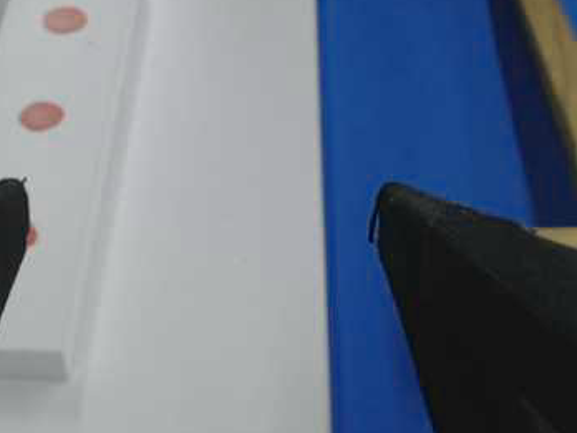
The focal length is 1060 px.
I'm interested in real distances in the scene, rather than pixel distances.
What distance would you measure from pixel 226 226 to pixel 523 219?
112 mm

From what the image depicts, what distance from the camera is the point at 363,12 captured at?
19.22 inches

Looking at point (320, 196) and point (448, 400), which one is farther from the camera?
point (320, 196)

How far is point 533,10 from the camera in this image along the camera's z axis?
0.47 meters

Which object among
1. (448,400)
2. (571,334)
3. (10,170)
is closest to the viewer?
(571,334)

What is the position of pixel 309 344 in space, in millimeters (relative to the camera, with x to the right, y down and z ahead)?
(7, 43, 361)

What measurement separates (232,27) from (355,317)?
0.16 meters

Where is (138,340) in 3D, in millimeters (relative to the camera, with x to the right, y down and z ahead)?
(-51, 42, 359)

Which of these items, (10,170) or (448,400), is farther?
(10,170)

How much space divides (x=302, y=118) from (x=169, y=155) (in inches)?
2.26

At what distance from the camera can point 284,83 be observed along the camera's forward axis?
448mm

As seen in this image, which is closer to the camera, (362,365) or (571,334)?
(571,334)

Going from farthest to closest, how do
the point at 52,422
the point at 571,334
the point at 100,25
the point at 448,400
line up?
the point at 100,25, the point at 52,422, the point at 448,400, the point at 571,334

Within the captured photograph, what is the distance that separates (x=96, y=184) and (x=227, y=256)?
55mm

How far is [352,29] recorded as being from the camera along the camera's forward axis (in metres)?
0.48

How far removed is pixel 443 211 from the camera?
14.4 centimetres

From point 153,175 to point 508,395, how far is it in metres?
0.29

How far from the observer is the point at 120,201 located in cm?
40.0

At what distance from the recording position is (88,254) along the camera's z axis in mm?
369

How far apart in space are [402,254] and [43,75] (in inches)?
11.72

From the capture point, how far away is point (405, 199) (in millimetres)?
152

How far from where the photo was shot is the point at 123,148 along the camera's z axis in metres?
0.42

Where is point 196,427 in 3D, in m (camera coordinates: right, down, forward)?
(-0.029, 0.067, 0.338)
